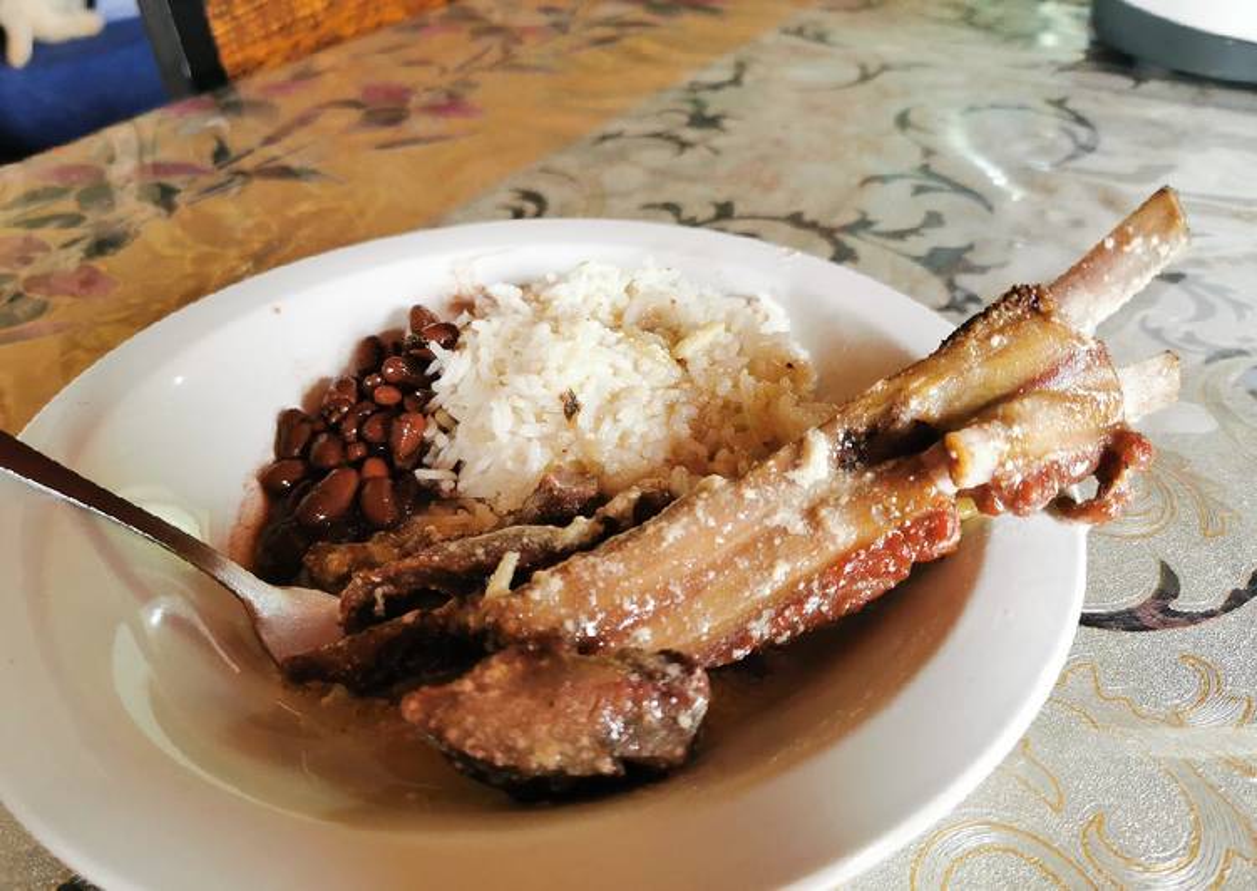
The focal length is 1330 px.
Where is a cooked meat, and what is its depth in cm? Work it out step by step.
Location: (784, 533)
Edges: (429, 734), (1179, 238)
Apparent size = √((1179 - 429)² + (734 - 238)²) = 899 px
Actual size ≈ 17.9 cm
Depth = focal length × actual size / apparent size = 1330 × 17.9 / 899 = 26.5 cm
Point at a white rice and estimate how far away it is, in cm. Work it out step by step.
Location: (620, 384)
Edges: (436, 397), (810, 367)
Apparent size = √((810 - 436)² + (397 - 367)²) = 375 px
Actual size ≈ 10.1 cm
Depth = focal length × actual size / apparent size = 1330 × 10.1 / 375 = 35.8 cm
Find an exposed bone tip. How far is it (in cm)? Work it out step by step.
Location: (1122, 262)
Edges: (1063, 319), (1180, 205)
Apparent size = √((1180 - 1063)² + (319 - 205)²) = 163 px
Actual size ≈ 3.5 cm
Depth = focal length × actual size / apparent size = 1330 × 3.5 / 163 = 28.6 cm
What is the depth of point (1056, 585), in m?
0.262
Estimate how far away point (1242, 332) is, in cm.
42.1
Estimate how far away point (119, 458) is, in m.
0.309
